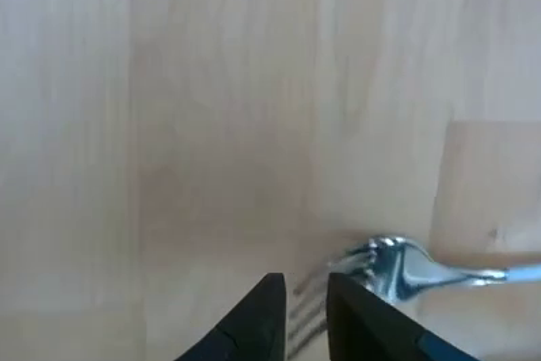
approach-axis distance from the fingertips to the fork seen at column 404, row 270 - 36mm
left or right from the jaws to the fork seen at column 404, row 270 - right
